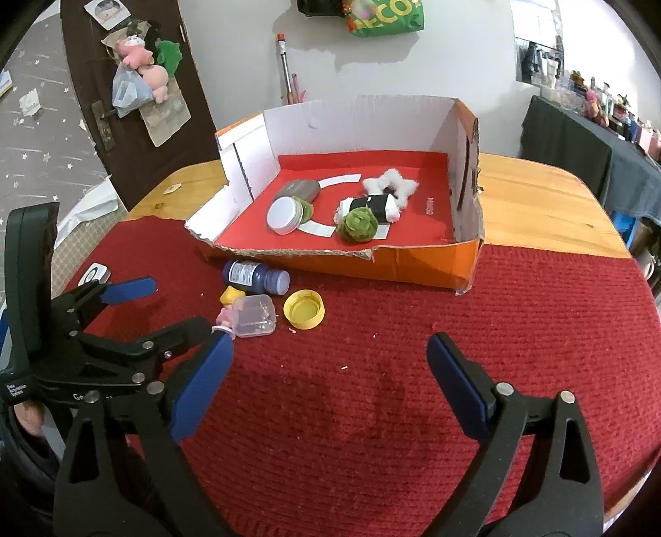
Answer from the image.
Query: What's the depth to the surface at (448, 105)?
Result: 240 millimetres
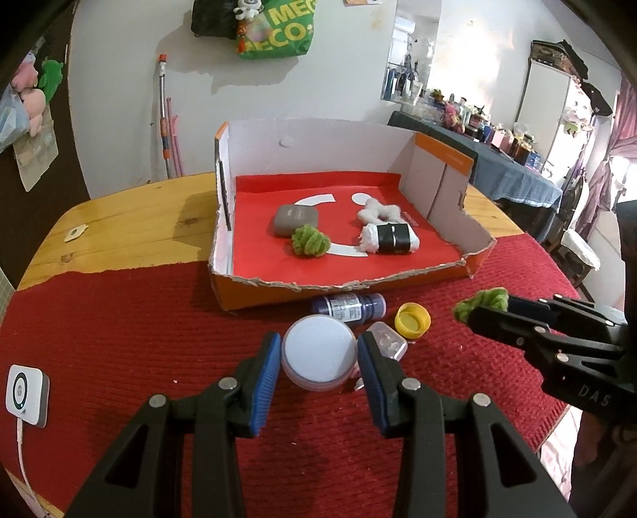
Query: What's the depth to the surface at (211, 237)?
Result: 263 millimetres
